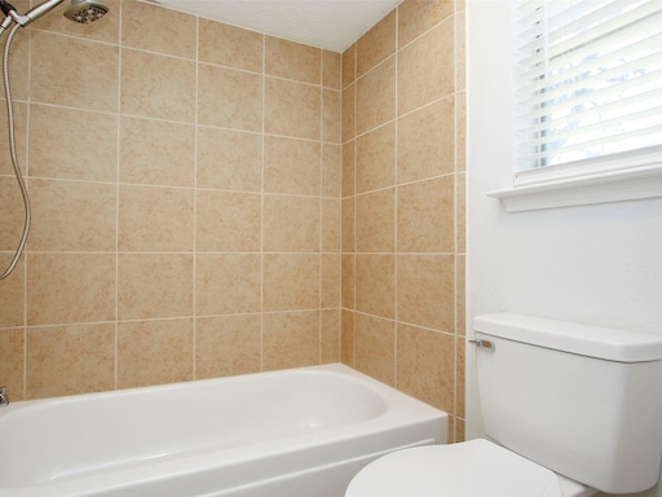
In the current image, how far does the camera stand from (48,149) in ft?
4.93

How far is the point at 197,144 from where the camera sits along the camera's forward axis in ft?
5.83

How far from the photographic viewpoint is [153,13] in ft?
5.52

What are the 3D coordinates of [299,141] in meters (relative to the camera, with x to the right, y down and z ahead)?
(-0.16, -0.54, 2.03)

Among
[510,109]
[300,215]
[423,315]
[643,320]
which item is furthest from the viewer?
[300,215]

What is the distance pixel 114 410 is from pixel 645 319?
177 centimetres

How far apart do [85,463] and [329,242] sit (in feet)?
4.63

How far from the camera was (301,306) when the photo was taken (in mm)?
2033

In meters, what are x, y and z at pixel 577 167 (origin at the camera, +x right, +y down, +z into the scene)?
(0.66, -0.22, 1.13)

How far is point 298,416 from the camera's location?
1903mm

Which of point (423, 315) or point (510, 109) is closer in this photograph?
point (510, 109)

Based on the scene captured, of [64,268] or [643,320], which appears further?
[64,268]

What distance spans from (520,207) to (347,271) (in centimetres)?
99

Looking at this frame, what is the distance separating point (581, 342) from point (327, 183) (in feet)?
4.59

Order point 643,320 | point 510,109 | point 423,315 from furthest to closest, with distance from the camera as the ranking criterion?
point 423,315
point 510,109
point 643,320

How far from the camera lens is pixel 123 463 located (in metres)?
1.54

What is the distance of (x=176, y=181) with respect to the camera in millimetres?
1729

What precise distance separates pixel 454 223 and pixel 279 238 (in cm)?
86

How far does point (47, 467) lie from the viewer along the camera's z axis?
4.62ft

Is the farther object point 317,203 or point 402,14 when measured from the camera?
point 317,203

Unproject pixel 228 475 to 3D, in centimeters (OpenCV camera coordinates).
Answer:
(-28, 62, 109)

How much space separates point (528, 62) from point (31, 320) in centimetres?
196

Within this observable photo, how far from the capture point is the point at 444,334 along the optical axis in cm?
150
